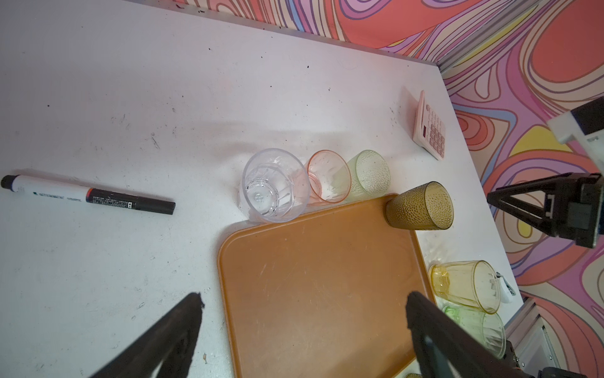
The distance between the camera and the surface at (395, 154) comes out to 488 mm.
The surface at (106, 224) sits 238 mm from the camera.
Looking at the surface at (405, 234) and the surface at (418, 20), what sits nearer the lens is the surface at (405, 234).
